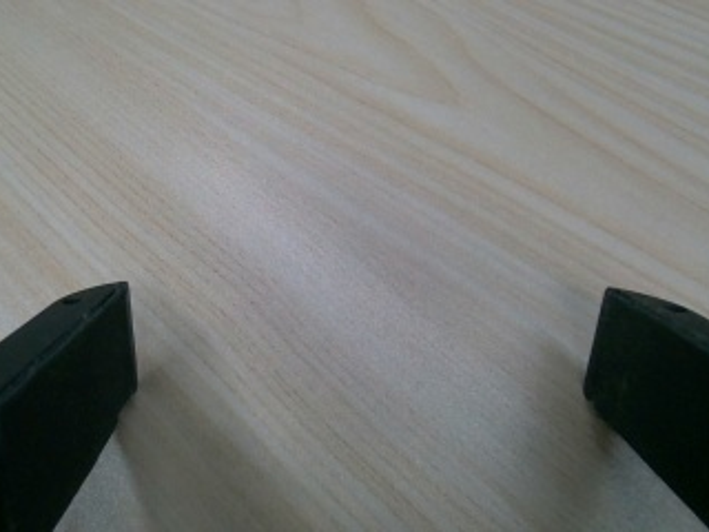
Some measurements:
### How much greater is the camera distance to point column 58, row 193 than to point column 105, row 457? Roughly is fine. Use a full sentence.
From the viewpoint, point column 58, row 193 is farther than point column 105, row 457 by approximately 26 mm.

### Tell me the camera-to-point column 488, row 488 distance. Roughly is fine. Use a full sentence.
The z-distance from the camera to point column 488, row 488 is 91 mm.

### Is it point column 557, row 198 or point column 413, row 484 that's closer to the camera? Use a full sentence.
Of point column 557, row 198 and point column 413, row 484, the lower depth value goes to point column 413, row 484.

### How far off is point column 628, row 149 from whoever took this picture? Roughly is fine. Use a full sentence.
Point column 628, row 149 is at a depth of 132 mm.

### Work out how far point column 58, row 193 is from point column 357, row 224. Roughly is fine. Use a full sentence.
The distance separating point column 58, row 193 and point column 357, row 224 is roughly 74 mm.

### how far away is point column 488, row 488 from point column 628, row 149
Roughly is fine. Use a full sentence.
The 3D distance between point column 628, row 149 and point column 488, row 488 comes to 95 mm.

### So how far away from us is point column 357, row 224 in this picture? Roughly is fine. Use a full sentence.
Looking through the camera, point column 357, row 224 is about 115 mm away.

